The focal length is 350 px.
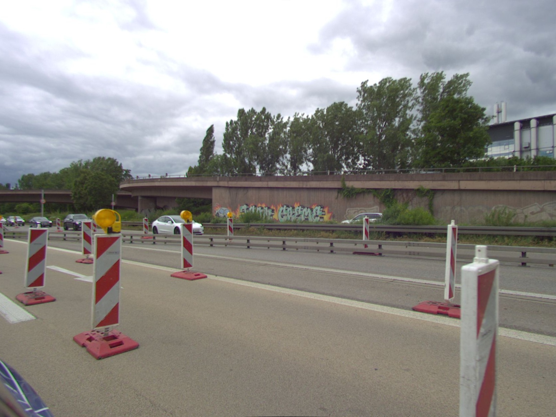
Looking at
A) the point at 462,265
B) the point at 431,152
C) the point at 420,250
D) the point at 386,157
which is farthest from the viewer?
the point at 386,157

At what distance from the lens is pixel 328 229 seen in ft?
61.7

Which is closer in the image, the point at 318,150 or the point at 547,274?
the point at 547,274

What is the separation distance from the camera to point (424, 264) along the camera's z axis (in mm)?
9683

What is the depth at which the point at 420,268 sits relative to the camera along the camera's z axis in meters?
9.13

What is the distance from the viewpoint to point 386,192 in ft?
95.6

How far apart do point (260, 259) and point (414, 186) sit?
20151 mm

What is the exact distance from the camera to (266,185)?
128 feet

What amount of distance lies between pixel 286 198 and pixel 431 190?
15.3 metres

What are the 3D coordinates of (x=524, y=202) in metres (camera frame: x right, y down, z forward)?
(16.52, -0.41, 22.74)

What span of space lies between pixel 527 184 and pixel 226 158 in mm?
51671

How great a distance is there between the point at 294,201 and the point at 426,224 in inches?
856

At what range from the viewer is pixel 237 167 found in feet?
245

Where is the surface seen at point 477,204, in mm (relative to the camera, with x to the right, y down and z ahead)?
(14425, -245, 24641)

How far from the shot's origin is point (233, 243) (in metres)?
16.9

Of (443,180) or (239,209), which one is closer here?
(443,180)

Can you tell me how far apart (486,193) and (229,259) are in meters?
20.9

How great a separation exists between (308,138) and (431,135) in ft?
68.5

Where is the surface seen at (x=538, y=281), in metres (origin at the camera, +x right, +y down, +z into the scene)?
(5.41, 1.48, 7.03)

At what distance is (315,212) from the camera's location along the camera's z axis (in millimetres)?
34757

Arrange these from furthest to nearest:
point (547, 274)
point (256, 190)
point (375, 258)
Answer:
point (256, 190)
point (375, 258)
point (547, 274)

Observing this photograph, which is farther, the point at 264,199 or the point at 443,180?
the point at 264,199

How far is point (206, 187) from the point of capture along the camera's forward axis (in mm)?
47199
